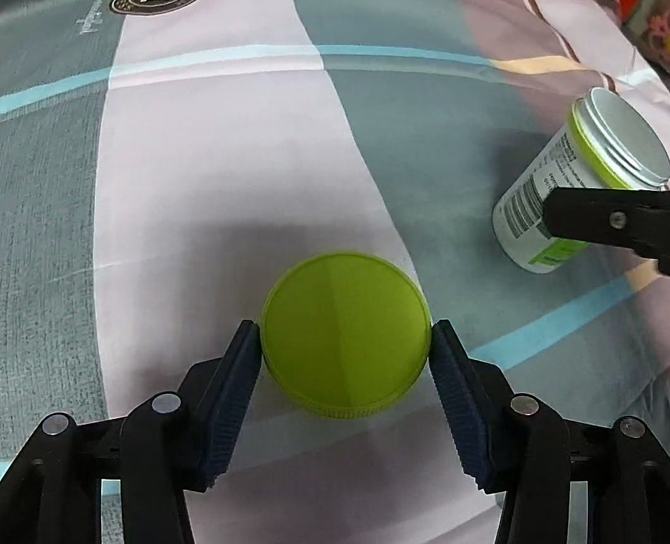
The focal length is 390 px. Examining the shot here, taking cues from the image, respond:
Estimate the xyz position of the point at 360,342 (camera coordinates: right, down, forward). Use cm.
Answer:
(0.8, 2.2, 11.8)

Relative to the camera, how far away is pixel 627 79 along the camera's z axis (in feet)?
0.987

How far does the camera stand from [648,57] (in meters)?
0.450

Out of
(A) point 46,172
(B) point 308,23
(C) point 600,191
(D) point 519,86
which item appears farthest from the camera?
(D) point 519,86

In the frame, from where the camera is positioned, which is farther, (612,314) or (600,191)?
(612,314)

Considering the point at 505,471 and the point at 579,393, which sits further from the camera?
the point at 579,393

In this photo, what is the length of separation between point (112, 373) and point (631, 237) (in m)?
0.180

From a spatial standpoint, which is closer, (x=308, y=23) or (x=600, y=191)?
(x=600, y=191)

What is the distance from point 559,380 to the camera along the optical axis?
0.160 meters

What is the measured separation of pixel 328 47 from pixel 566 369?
0.241 meters

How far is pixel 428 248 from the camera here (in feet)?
0.571

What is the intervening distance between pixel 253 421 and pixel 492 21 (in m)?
0.371

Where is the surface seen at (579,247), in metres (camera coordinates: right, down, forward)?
(0.116, -0.009, 0.158)

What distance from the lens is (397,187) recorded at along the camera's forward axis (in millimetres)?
186

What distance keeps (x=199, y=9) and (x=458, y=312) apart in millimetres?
267

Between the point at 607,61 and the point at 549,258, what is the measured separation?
0.331 metres

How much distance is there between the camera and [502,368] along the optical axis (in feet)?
0.513

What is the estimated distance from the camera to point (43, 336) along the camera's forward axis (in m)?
0.121

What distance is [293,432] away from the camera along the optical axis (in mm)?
130

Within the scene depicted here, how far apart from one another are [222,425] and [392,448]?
0.254ft

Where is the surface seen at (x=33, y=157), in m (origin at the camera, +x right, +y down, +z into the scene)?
(-0.156, -0.054, 0.150)

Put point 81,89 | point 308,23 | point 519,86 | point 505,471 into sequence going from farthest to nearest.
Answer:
point 519,86 → point 308,23 → point 81,89 → point 505,471

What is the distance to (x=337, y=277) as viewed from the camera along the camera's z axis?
0.126 metres
